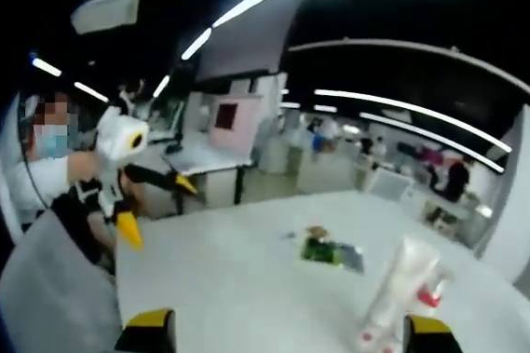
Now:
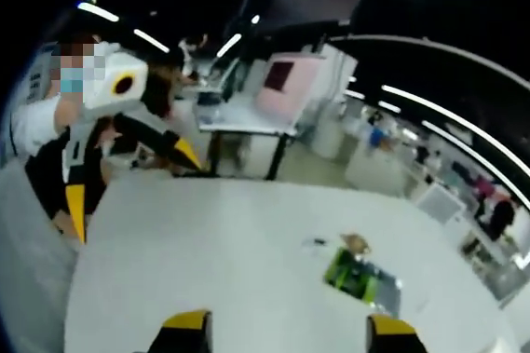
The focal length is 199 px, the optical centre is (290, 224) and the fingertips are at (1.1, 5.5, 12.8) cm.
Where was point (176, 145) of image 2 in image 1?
[177, 181]
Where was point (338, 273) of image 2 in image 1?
[309, 251]
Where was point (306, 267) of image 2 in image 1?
[285, 254]
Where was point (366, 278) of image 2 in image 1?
[331, 251]
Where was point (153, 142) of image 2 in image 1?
[159, 182]
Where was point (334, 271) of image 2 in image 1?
[307, 251]
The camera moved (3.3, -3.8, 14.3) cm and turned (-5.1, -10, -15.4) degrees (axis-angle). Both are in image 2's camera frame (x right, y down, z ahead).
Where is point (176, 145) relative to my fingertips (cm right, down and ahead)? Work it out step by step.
Same point in image 1: (177, 181)
Lens distortion: too large to triangulate
Depth ≈ 20.2 cm
Right of the camera ≈ -14.1 cm
Down from the camera ≈ -9.8 cm
Offset = (right, down, depth) - fingertips = (-14.1, -9.8, 20.2) - (1.1, 5.5, 12.8) = (-15.2, -15.3, 7.4) cm
Is that point where the fingertips would close? no
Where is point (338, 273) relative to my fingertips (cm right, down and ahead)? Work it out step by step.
Same point in image 1: (309, 251)
Lens distortion: small
With the camera's turn undone = (309, 251) rotated by (5.1, 10, 15.4) degrees = (339, 243)
Shift in y = 243 - 273 = -30 px
Pixels from centre = 243 - 224 = 19 px
Depth = (focal length · move down - pixels from centre · move ahead) / shift = (199 · (-3.8) - 19 · 14.3) / (-30) = (-756.2 - 271.7) / (-30) = -1027.9 / (-30) = 34.3 cm
Right of the camera ≈ 8.6 cm
Down from the camera ≈ 8.7 cm
Offset = (right, down, depth) - fingertips = (8.6, 8.7, 34.3) - (1.1, 5.5, 12.8) = (7.5, 3.2, 21.5) cm
Is that point where the fingertips would close? no
